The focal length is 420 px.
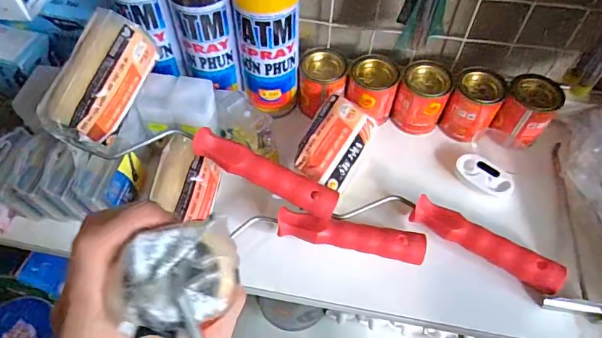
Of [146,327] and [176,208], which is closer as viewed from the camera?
[146,327]

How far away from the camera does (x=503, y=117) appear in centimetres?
48.9

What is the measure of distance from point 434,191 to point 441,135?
0.274ft

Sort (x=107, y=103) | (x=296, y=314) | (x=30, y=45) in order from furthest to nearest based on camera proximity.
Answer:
1. (x=296, y=314)
2. (x=30, y=45)
3. (x=107, y=103)

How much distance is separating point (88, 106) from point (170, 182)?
0.325ft

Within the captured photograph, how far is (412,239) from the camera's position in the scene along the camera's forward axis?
15.99 inches

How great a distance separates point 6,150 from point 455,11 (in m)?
0.500

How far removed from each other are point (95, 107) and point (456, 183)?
0.369m

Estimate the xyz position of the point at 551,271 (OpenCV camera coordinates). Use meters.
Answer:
(0.227, 0.093, 0.392)

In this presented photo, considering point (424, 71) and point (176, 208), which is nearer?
point (176, 208)

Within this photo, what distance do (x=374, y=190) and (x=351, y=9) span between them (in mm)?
229

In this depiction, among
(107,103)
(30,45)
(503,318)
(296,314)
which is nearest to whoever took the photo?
(107,103)

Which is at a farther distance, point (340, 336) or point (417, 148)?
point (340, 336)

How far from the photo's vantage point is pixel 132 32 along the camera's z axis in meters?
0.375

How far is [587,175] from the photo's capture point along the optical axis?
44.4 centimetres

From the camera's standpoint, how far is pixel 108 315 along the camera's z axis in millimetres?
178

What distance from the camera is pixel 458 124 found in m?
0.491

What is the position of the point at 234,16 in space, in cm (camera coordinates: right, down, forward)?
(-6.8, -15.5, 42.9)

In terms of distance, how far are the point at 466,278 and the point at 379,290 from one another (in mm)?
86

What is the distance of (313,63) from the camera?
0.495 metres

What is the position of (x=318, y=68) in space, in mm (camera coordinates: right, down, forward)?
(21, -117, 496)

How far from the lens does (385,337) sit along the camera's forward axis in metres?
0.649

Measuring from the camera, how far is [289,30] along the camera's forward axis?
16.71 inches
